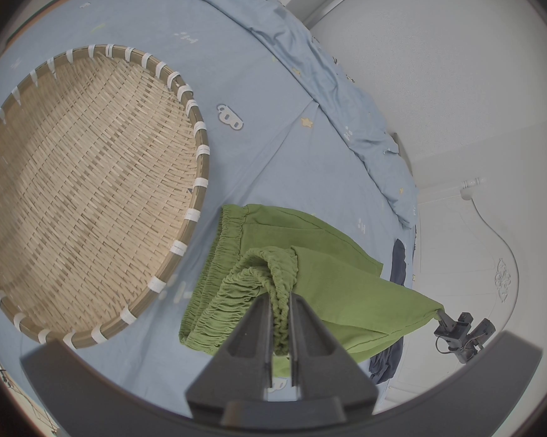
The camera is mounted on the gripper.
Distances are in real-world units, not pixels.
**Based on this photo, what's the distance between point x=142, y=164 and point x=183, y=147?**
The Euclidean distance from point x=142, y=164 to point x=183, y=147 measures 5.2 cm.

**Calculate the distance from point x=269, y=70 to point x=428, y=229.**
A straight line from point x=269, y=70 to point x=428, y=229 would be 125.2 cm long.

**Please estimate how far point x=340, y=182 lies from point x=413, y=262.**
The 3D distance between point x=340, y=182 and point x=413, y=262 comes to 92.5 cm.

**Tell me the distance from the viewpoint to point x=340, y=182.**
The scene depth at point x=340, y=182 is 37.7 cm.

**Range to point x=142, y=164?**
Point x=142, y=164 is at a depth of 14.6 cm.

